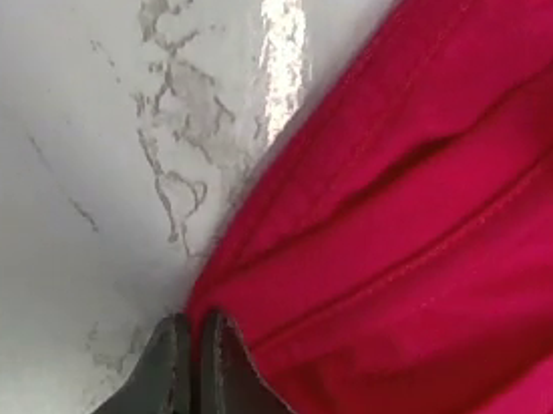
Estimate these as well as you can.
### Tell me the distance from the camera to the surface at column 385, row 81.
14.0 cm

### dist the surface at column 127, row 59 to the surface at column 385, row 81?
4.5 cm

### What's the length of the vector from the surface at column 165, row 252 to the surface at column 260, row 410?
5.4 cm

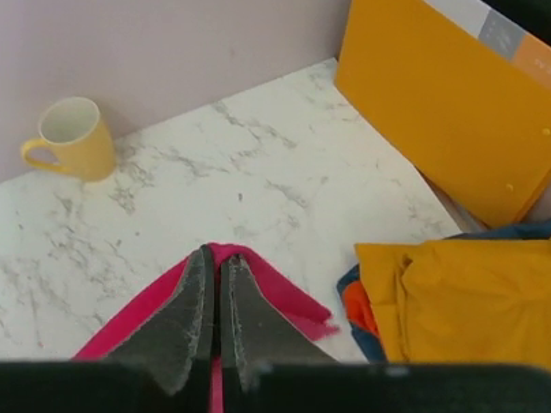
### Tell me the distance from the camera to the surface at column 207, row 262.
13.2 cm

### dist the surface at column 370, row 342 to the surface at column 52, row 60?
49.5 cm

### What's the length of the vector from the surface at column 338, row 228 to the surface at column 10, row 37?
44.9 cm

